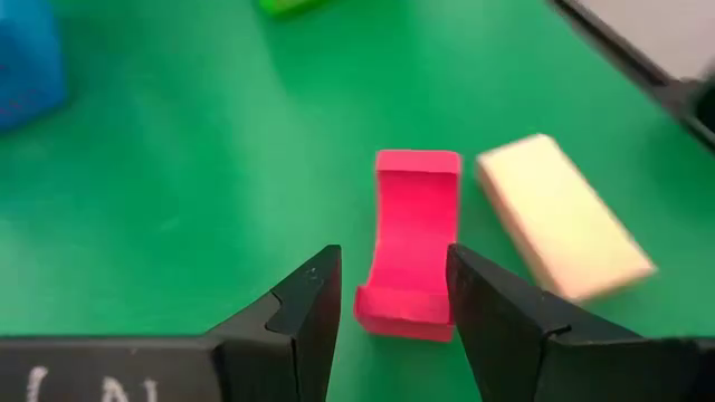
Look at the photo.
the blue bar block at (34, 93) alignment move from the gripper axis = Left 0.202 meters, up 0.045 meters.
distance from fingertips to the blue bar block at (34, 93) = 0.240 meters.
